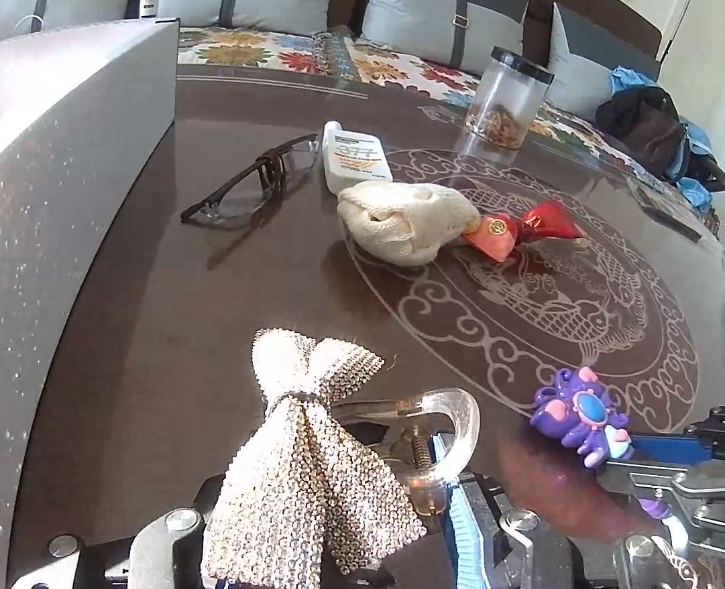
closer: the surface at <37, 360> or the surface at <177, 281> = surface at <37, 360>
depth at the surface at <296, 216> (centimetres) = 26
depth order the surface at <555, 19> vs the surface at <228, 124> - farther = surface at <555, 19>
